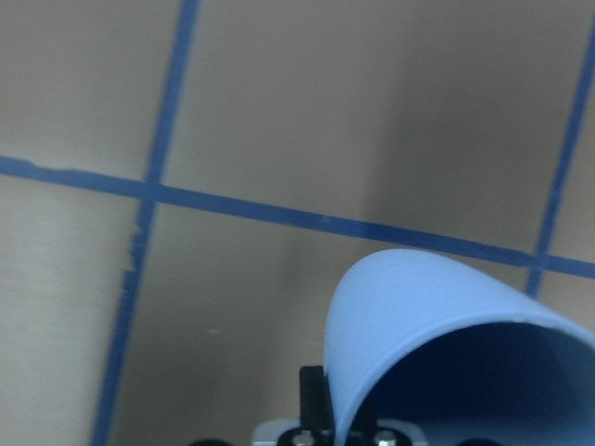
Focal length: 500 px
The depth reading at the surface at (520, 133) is 0.308 metres.
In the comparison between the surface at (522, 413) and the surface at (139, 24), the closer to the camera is the surface at (522, 413).
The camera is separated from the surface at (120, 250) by 0.283 metres.
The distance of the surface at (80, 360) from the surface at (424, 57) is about 0.267 metres.
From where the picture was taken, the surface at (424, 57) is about 0.294 metres away.
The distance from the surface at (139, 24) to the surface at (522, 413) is 0.257 metres.
